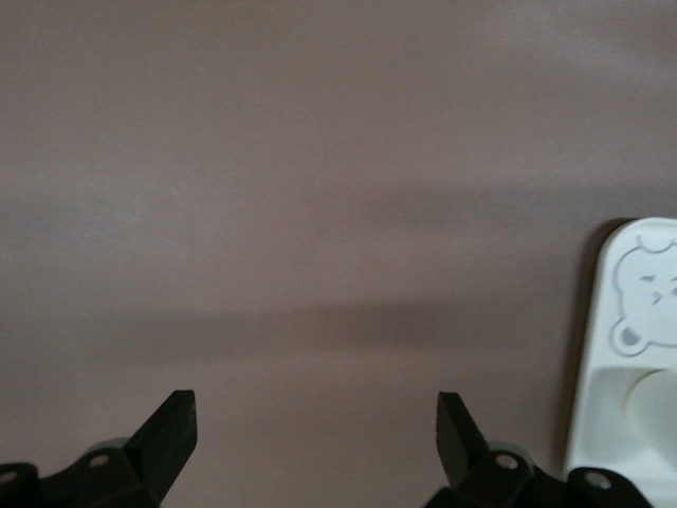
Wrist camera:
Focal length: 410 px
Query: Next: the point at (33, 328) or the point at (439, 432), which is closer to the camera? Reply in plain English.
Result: The point at (439, 432).
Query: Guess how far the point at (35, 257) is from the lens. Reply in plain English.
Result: Around 10.9 inches.
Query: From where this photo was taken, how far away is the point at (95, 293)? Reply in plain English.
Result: The depth is 11.1 inches.
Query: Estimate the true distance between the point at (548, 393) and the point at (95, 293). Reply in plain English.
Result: I'd say 13.2 inches.
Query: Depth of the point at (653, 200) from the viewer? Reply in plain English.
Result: 11.6 inches, roughly.
